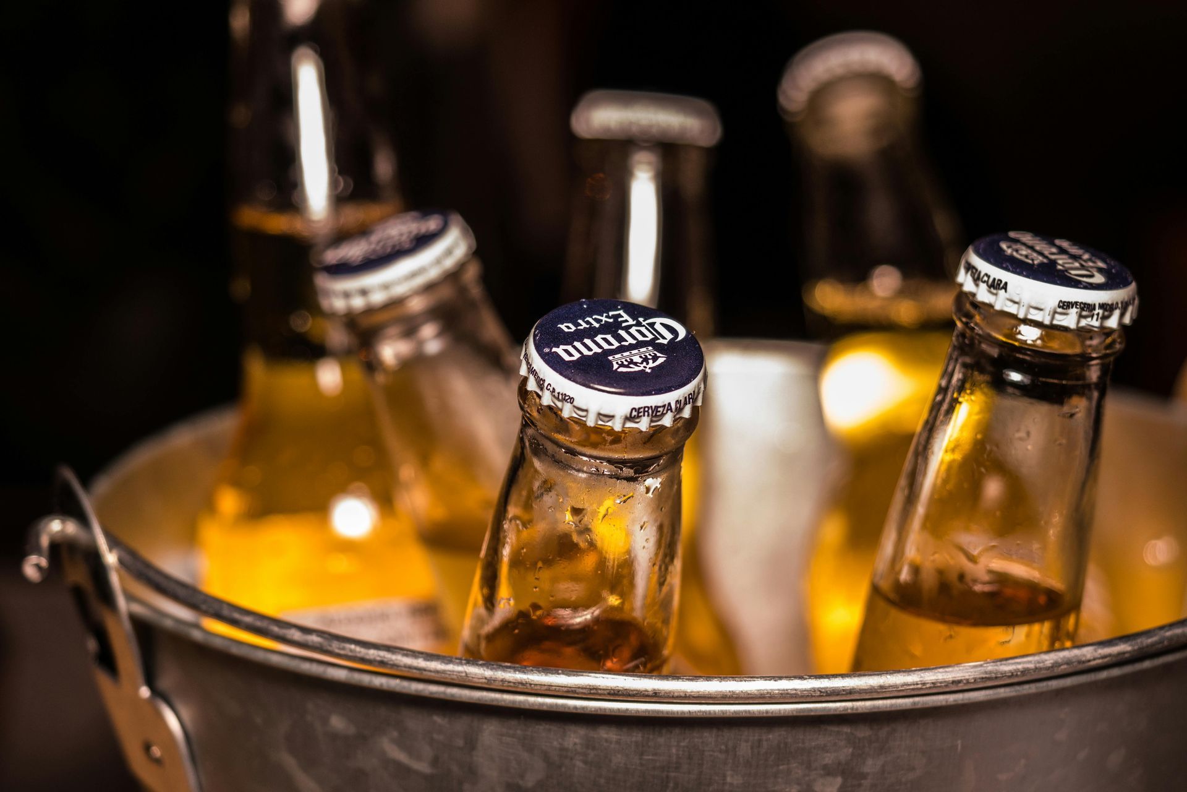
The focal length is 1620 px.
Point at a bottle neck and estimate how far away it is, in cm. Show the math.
Pixel: (1001, 463)
Edge pixels: (949, 615), (1053, 328)
Span in the image = √((1053 − 949)² + (615 − 328)²) = 305 px
Physical span ≈ 5.7 cm
Distance = focal length × physical span ÷ span in the image = 1620 × 5.7 ÷ 305 = 30.3 cm
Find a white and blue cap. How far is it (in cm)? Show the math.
Pixel: (615, 364)
Edge pixels: (525, 349), (703, 380)
Span in the image = √((703 − 525)² + (380 − 349)²) = 181 px
Physical span ≈ 3.0 cm
Distance = focal length × physical span ÷ span in the image = 1620 × 3.0 ÷ 181 = 26.9 cm
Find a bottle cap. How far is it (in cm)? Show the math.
Pixel: (1047, 281)
Edge pixels: (962, 260), (1135, 301)
Span in the image = √((1135 − 962)² + (301 − 260)²) = 178 px
Physical span ≈ 3.1 cm
Distance = focal length × physical span ÷ span in the image = 1620 × 3.1 ÷ 178 = 28.2 cm
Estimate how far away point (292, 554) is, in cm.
39.5
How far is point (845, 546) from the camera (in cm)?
43.4
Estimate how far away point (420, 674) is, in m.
0.26
